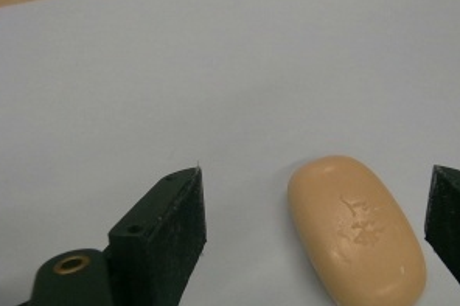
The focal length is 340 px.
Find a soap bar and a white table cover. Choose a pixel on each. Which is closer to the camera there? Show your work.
Soap bar: at (356, 235), depth ≈ 16.7 cm
White table cover: at (263, 76), depth ≈ 25.3 cm
Comparison: 16.7 < 25.3
Answer: soap bar
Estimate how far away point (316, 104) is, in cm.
24.3
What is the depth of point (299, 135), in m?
0.227
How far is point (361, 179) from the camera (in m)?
0.186
